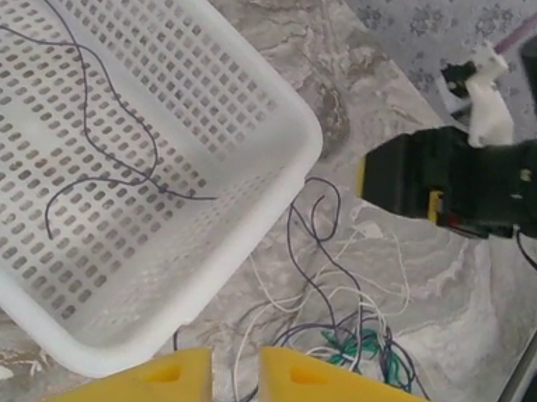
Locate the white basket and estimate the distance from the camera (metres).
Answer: <254, 81>, 0.432 m
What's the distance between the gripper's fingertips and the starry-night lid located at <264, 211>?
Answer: Can't see any starry-night lid.
